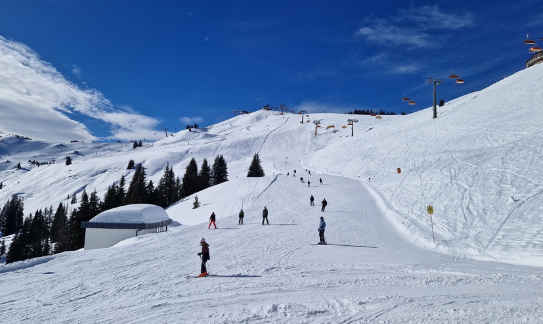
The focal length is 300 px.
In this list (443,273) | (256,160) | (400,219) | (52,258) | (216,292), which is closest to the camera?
(216,292)

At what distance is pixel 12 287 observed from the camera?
10055 millimetres

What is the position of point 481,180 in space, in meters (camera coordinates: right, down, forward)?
(15.04, 1.33, 21.48)

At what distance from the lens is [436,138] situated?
123 ft

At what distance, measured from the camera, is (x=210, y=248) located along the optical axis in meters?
15.3

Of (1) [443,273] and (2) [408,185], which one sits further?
(2) [408,185]

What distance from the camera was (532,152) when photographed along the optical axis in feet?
73.1

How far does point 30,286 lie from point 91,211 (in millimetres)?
38902

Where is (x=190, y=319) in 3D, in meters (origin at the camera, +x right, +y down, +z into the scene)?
(-1.82, 3.55, 6.84)

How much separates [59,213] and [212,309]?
8343 centimetres

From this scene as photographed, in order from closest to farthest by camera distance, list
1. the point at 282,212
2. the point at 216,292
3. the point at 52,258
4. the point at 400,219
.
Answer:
1. the point at 216,292
2. the point at 52,258
3. the point at 400,219
4. the point at 282,212

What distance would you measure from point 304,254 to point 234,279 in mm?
4419

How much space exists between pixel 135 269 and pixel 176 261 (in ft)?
5.39

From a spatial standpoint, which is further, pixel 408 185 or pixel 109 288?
pixel 408 185

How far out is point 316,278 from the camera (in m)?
9.78

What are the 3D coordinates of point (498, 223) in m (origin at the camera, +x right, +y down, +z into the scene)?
(12.16, 3.28, 16.05)

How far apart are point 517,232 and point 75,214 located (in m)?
52.5

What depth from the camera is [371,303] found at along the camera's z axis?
24.5 ft

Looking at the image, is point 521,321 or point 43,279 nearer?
point 521,321

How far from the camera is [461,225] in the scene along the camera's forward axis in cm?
1714

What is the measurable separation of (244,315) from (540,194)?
18940 mm

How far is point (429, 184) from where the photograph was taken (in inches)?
985

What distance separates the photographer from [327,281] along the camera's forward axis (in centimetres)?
947
